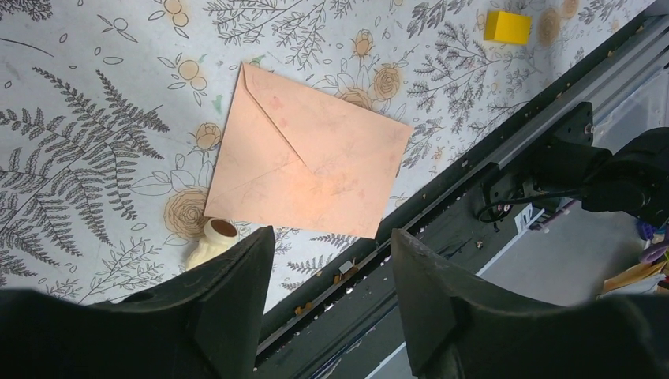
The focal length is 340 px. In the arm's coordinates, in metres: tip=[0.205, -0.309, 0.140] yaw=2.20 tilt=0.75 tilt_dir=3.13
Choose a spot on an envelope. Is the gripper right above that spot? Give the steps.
Envelope: at (312, 150)
Where the gripper would land: (251, 175)
Error right in the picture ≈ 0.049 m
Error up in the picture ≈ 0.015 m
Picture right, in the arm's axes = (cos(yaw), sin(yaw)) = (cos(2.20), sin(2.20)) = (-0.589, 0.808)
Picture up, in the arm's axes = (-sin(yaw), cos(yaw)) = (-0.808, -0.589)
Move = error right × picture right + error up × picture up = 0.049 × (-0.589, 0.808) + 0.015 × (-0.808, -0.589) = (-0.041, 0.031) m
New position = tip + move = (0.205, -0.309) + (-0.041, 0.031) = (0.164, -0.278) m
Distance to move = √((-0.041)² + 0.031²) = 0.051 m
Lined up (within 0.02 m)? 0.051 ≥ 0.02, so no
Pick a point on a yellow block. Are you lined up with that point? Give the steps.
Yellow block: at (507, 25)
Where the gripper would land: (251, 175)
Error right in the picture ≈ 0.250 m
Error up in the picture ≈ 0.122 m
Picture right, in the arm's axes = (cos(yaw), sin(yaw)) = (cos(2.20), sin(2.20)) = (-0.589, 0.808)
Picture up, in the arm's axes = (-sin(yaw), cos(yaw)) = (-0.808, -0.589)
Move = error right × picture right + error up × picture up = 0.250 × (-0.589, 0.808) + 0.122 × (-0.808, -0.589) = (-0.246, 0.130) m
New position = tip + move = (0.205, -0.309) + (-0.246, 0.130) = (-0.041, -0.179) m
Distance to move = √((-0.246)² + 0.130²) = 0.278 m
Lined up (within 0.02 m)? 0.278 ≥ 0.02, so no
